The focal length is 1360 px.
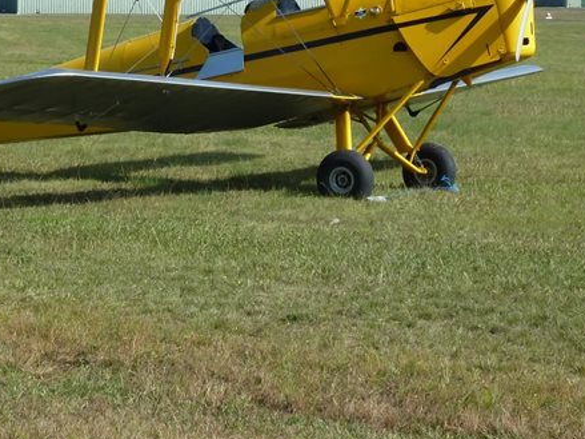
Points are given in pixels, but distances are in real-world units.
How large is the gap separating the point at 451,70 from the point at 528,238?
2482 mm

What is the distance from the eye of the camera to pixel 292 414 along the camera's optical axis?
5480 millimetres

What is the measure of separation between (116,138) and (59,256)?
7209mm

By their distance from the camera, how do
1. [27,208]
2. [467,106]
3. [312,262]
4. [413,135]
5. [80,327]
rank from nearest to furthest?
1. [80,327]
2. [312,262]
3. [27,208]
4. [413,135]
5. [467,106]

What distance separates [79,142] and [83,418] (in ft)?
33.0

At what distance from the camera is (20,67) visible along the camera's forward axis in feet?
86.2

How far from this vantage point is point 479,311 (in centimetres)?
717

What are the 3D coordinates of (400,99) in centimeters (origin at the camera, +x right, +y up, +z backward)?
(92, 103, -1174)

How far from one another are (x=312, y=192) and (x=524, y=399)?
5983mm

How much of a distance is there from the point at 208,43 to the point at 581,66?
18.8 meters

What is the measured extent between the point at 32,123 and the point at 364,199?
109 inches

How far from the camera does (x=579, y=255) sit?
28.4 ft

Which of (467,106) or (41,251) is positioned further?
(467,106)

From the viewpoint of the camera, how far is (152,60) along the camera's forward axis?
39.8 feet

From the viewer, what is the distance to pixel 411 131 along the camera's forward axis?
16.8 meters

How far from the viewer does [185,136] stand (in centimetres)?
1576

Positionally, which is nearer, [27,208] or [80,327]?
[80,327]

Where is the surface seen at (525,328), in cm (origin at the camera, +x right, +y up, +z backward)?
(115, -54, -683)

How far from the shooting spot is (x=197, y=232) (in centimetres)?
923

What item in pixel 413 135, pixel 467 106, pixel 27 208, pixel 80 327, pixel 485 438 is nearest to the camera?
pixel 485 438

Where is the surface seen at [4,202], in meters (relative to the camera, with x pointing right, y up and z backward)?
(-2.30, 0.14, -10.77)

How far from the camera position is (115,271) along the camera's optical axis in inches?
317

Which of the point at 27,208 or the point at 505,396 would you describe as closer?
the point at 505,396
